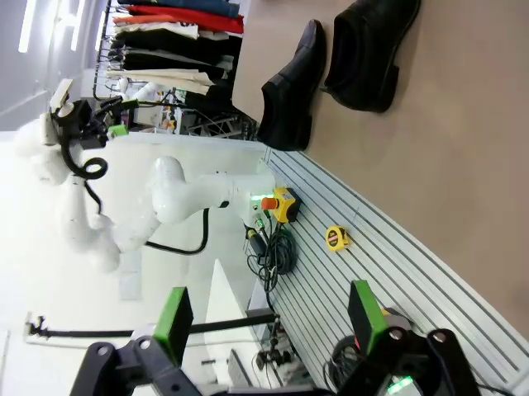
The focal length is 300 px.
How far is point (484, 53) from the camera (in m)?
0.240
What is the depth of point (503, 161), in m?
0.239
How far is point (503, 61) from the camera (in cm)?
22.0
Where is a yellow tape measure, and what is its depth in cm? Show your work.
Pixel: (336, 239)
Opposite edges: (331, 226), (342, 250)
Size in the image = sqrt((342 - 331)^2 + (250 - 226)^2) = 26 px
Actual size ≈ 6.3 cm
Depth = focal length * actual size / size in the image = 300 * 6.3 / 26 = 72.7 cm
